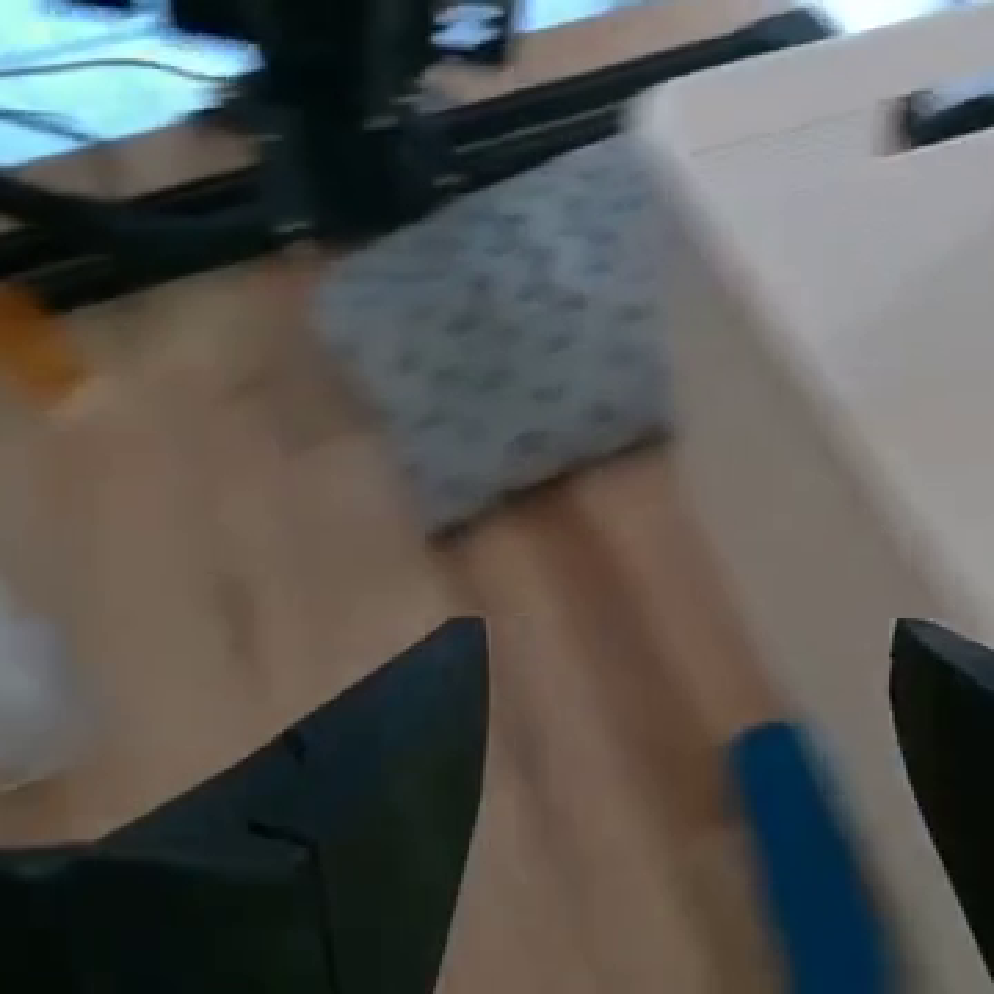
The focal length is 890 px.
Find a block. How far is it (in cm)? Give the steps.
Pixel: (810, 829)
Opposite edges: (757, 877), (858, 849)
Size in pixels = sqrt((858 - 757)**2 + (877 - 849)**2) = 105 px
True size ~ 4.1 cm
Depth = focal length * true size / size in pixels = 890 * 4.1 / 105 = 34.8 cm
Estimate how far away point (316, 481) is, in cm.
47.4
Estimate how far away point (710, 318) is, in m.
0.308
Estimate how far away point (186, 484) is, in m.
0.477
